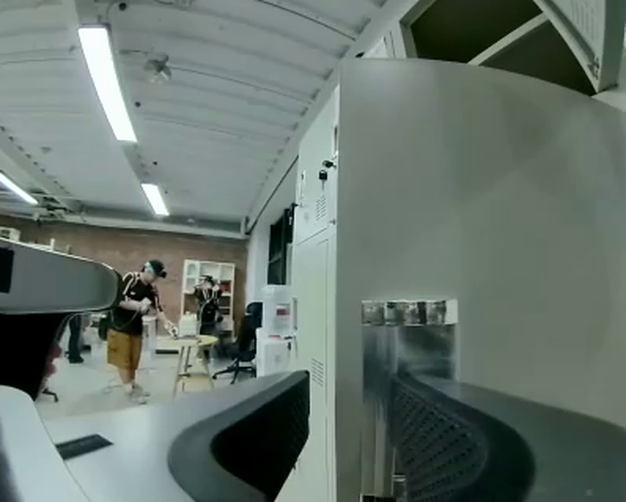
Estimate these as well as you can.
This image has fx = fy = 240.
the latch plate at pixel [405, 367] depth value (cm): 9.4
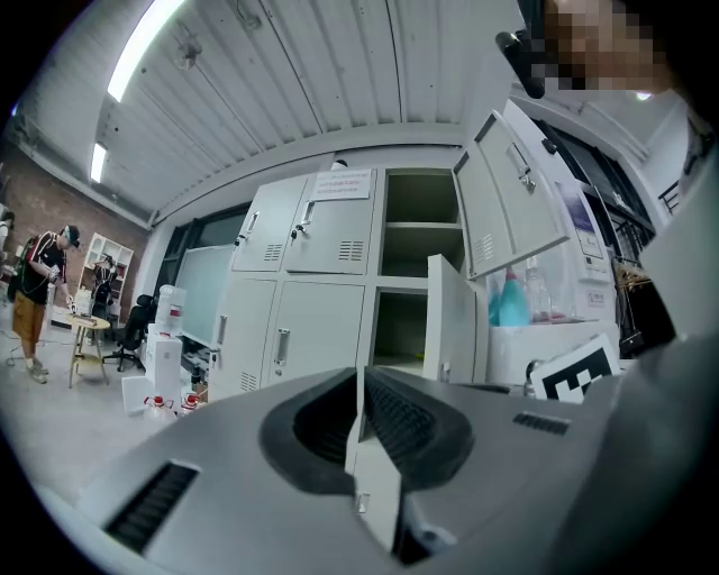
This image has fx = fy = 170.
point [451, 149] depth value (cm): 106.9
